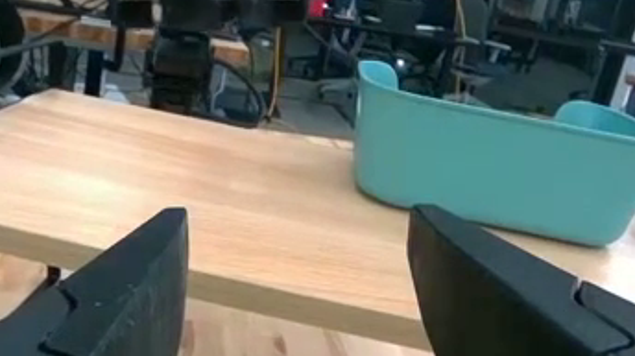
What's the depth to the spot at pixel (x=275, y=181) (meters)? 0.319
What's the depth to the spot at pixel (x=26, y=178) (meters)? 0.258
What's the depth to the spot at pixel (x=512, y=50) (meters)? 4.586
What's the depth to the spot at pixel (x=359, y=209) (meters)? 0.309
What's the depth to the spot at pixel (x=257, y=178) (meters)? 0.319
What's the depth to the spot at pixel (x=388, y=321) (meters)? 0.218
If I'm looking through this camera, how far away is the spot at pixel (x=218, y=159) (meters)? 0.336
